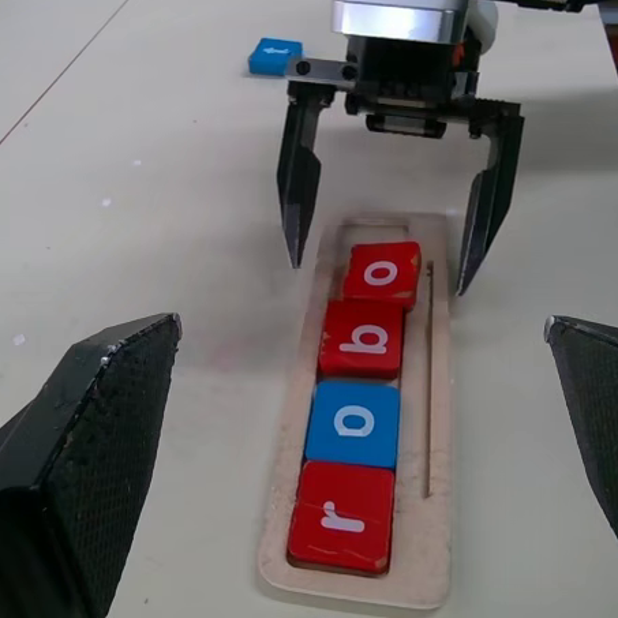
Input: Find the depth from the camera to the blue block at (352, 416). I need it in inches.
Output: 7.5 inches
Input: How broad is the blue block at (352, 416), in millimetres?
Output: 31 millimetres
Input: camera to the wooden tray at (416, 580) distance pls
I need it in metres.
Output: 0.160 metres
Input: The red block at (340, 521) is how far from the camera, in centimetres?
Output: 16.9 centimetres
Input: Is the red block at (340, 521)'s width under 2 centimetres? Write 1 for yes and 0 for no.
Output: 0
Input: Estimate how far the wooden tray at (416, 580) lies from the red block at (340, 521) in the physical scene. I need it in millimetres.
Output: 28 millimetres
